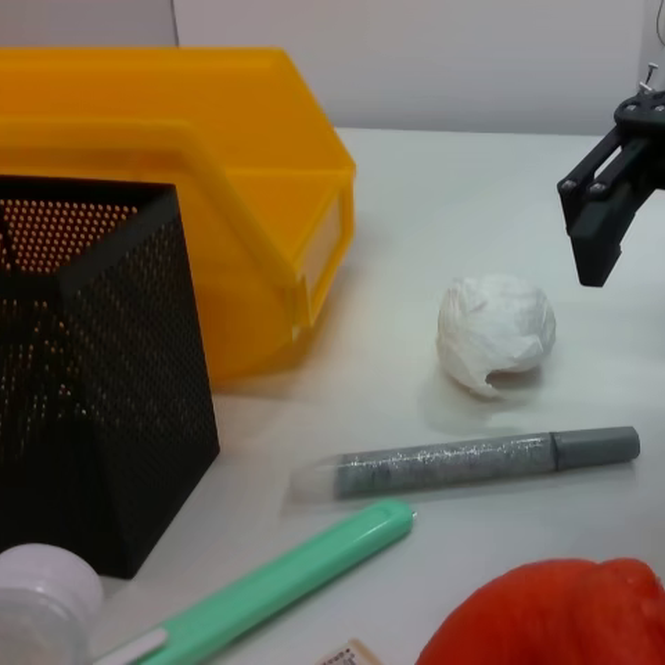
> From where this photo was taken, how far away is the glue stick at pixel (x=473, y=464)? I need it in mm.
Around 308 mm
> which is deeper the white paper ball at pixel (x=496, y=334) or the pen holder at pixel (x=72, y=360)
The white paper ball
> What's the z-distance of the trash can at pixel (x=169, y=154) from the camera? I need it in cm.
Around 31.5 cm
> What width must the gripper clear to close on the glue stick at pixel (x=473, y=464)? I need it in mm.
Around 16 mm
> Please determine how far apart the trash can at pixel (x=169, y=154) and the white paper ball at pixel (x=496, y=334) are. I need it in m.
Around 0.145 m
